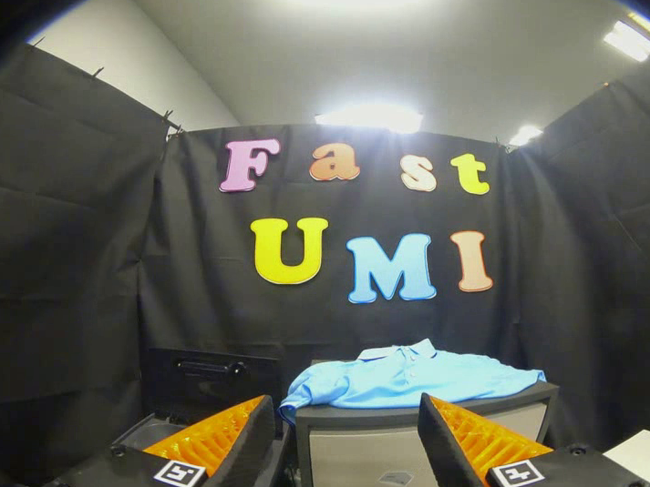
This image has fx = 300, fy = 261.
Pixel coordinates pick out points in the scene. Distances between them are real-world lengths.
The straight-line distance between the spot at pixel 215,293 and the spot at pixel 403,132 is 127 cm.
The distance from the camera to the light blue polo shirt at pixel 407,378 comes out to 39 cm.
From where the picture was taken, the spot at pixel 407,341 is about 107 cm away.
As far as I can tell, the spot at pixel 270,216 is 129 cm from the camera.
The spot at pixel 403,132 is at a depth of 144 cm.
